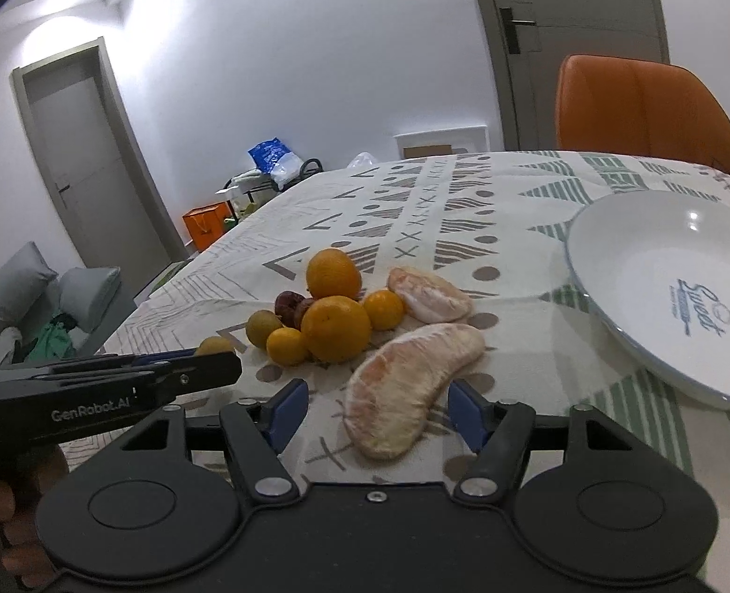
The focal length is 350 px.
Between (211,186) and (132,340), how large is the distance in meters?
2.300

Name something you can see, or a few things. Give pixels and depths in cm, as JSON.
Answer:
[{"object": "white plate", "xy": [648, 254], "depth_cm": 18.7}, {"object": "big pomelo segment", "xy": [405, 381], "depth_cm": 16.1}]

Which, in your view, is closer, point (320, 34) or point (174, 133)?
point (320, 34)

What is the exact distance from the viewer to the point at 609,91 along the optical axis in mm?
482

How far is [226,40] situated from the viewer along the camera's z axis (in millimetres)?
1528

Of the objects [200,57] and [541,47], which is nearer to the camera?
[541,47]

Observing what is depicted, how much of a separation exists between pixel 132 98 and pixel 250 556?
9.680 ft

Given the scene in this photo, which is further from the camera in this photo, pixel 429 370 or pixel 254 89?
pixel 254 89

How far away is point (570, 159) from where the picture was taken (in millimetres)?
370

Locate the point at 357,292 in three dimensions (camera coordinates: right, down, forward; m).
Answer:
(-0.005, -0.002, 0.236)

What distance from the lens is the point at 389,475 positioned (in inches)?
5.35

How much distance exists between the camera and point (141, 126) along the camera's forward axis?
2024mm

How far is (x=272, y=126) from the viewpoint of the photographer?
1827mm

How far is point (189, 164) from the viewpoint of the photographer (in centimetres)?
219.1

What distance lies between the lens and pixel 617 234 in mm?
193

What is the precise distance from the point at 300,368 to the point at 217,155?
231.3 centimetres

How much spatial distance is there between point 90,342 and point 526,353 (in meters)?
1.621

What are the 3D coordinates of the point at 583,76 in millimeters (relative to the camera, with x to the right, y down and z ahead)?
(425, -437, 486)
